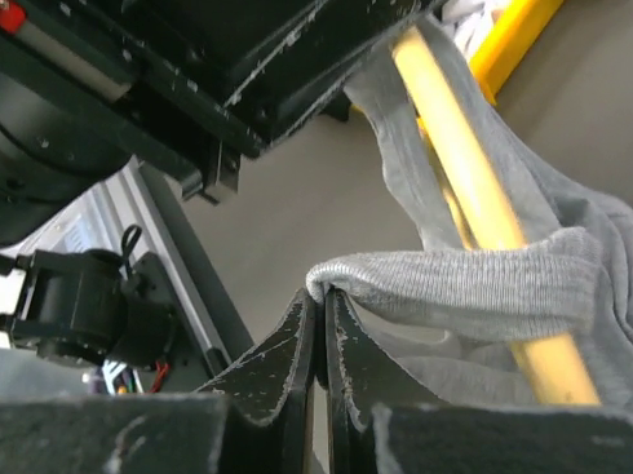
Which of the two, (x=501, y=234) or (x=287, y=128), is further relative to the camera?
(x=287, y=128)

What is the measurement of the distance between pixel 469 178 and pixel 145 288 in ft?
1.504

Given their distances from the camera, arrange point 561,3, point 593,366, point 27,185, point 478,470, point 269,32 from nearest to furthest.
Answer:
point 478,470, point 269,32, point 27,185, point 593,366, point 561,3

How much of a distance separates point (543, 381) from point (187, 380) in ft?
1.270

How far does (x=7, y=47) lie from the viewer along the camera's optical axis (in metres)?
0.127

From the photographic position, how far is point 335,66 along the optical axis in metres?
0.166

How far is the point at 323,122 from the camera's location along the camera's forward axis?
0.499 metres

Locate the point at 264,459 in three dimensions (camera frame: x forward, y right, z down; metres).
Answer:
(0.046, -0.005, 0.020)

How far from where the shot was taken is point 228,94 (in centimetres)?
16.0

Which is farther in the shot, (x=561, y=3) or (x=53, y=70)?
(x=561, y=3)

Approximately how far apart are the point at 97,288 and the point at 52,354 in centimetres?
5.7

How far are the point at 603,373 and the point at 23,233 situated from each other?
269 millimetres

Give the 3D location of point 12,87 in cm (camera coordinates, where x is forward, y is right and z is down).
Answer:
(15.8, -9.4, -4.6)

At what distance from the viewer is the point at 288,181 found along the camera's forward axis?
0.495m

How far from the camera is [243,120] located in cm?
16.5

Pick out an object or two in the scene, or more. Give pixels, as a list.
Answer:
- yellow hanger (478, 176)

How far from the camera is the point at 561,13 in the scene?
0.398 metres

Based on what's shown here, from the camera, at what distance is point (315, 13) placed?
0.148 meters
